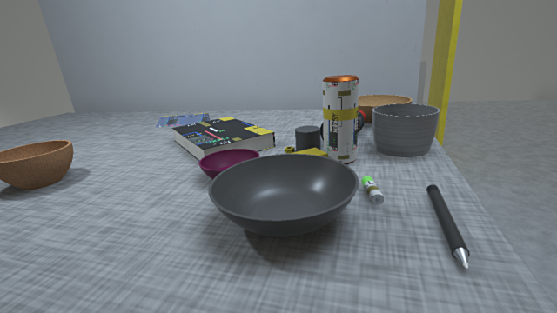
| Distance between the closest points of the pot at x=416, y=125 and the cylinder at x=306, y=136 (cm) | 9.0 cm |
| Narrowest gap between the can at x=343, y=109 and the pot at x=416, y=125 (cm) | 4.2 cm |
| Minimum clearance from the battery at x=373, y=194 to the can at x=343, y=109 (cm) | 7.1 cm |
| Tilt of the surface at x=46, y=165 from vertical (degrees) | 15° |
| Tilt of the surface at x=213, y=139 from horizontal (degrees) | 0° |
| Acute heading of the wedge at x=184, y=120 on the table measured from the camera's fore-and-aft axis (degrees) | 89° |
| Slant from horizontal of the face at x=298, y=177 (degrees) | 48° |
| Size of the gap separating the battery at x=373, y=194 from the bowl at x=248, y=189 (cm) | 3.6 cm |
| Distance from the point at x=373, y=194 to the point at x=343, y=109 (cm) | 14.2 cm |
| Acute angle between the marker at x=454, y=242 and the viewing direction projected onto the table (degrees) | 18° |
